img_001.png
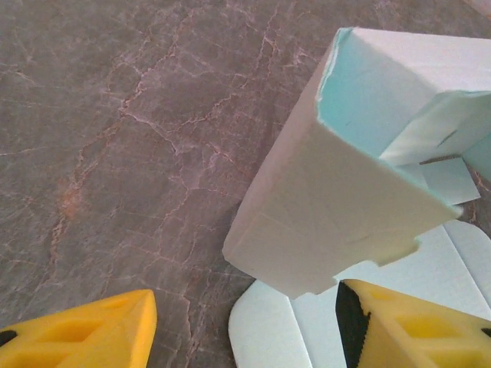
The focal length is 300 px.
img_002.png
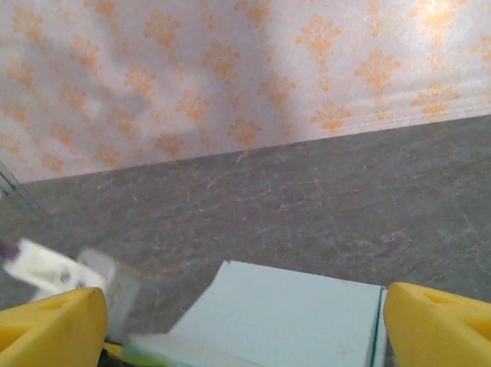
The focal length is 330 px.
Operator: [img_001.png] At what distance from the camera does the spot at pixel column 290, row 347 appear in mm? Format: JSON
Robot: {"answer_mm": 149}
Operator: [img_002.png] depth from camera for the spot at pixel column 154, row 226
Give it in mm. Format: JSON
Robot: {"answer_mm": 482}
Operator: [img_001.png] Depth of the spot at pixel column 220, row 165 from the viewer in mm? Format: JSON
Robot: {"answer_mm": 183}
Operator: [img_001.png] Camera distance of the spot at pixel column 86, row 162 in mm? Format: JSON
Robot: {"answer_mm": 159}
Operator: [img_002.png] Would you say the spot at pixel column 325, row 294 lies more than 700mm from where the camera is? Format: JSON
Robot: {"answer": false}
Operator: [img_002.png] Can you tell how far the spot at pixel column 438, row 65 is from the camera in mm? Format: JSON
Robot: {"answer_mm": 436}
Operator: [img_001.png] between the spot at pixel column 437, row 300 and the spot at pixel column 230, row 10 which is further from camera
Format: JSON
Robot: {"answer": "spot at pixel column 230, row 10"}
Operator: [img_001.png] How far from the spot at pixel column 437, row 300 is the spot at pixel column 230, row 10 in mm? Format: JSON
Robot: {"answer_mm": 266}
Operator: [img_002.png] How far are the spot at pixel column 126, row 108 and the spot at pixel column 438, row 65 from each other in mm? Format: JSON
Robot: {"answer_mm": 483}
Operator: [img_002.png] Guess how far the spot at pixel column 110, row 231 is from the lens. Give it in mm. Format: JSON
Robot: {"answer_mm": 505}
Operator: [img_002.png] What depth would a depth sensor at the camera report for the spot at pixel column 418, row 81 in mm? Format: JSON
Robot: {"answer_mm": 453}
